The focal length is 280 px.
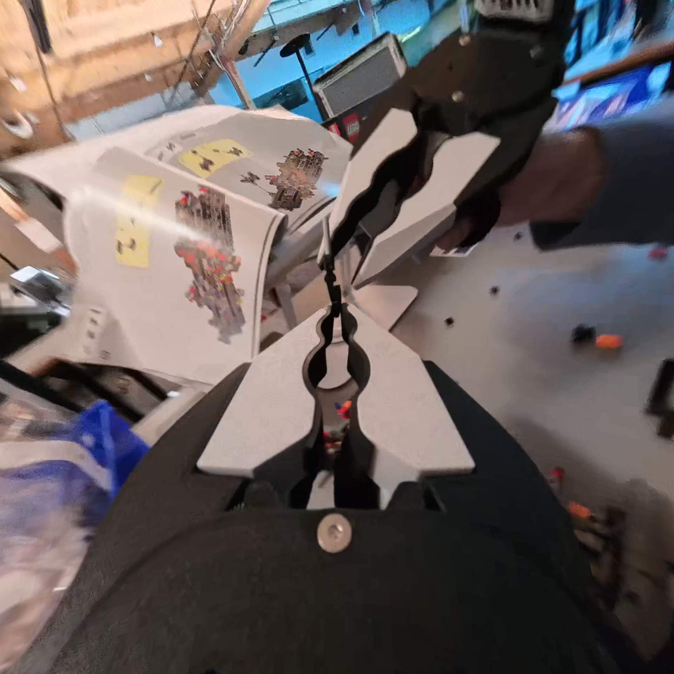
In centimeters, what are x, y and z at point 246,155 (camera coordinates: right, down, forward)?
(-11.3, -22.6, 35.2)

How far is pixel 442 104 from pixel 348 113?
42.4 centimetres

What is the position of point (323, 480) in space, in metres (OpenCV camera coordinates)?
(-0.013, 0.139, 0.274)

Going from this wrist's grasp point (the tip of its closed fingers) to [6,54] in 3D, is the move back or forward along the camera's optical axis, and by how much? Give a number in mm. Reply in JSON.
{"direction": "forward", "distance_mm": 3274}

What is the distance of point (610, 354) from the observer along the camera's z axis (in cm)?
25.1

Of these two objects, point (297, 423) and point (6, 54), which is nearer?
point (297, 423)

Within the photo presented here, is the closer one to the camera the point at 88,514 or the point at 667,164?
the point at 667,164

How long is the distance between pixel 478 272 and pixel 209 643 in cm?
46.9

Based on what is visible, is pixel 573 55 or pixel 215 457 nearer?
pixel 215 457

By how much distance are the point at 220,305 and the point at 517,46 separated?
258 mm

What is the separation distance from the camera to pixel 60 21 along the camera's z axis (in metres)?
3.589

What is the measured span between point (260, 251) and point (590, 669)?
0.833 ft

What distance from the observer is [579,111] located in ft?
1.678

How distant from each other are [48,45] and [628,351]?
563.1 centimetres

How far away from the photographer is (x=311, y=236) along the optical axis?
1.067 ft

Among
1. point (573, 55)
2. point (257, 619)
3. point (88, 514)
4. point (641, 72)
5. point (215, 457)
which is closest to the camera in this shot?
point (257, 619)

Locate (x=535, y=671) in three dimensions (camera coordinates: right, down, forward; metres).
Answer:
(0.025, 0.043, 0.036)

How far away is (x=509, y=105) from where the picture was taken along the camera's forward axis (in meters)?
0.142

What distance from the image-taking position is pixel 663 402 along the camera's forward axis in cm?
20.3

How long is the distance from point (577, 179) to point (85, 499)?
459 mm

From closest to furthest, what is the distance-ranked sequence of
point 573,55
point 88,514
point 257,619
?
1. point 257,619
2. point 88,514
3. point 573,55

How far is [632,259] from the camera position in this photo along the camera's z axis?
0.320 metres

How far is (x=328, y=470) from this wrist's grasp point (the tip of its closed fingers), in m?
0.191

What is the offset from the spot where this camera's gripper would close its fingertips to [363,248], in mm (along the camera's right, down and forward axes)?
(55, -170, 443)

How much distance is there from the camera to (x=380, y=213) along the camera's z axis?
18.9cm

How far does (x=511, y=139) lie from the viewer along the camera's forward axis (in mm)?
140

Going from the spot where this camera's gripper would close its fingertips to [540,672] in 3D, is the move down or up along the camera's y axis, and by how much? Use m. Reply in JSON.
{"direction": "down", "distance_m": 0.058}
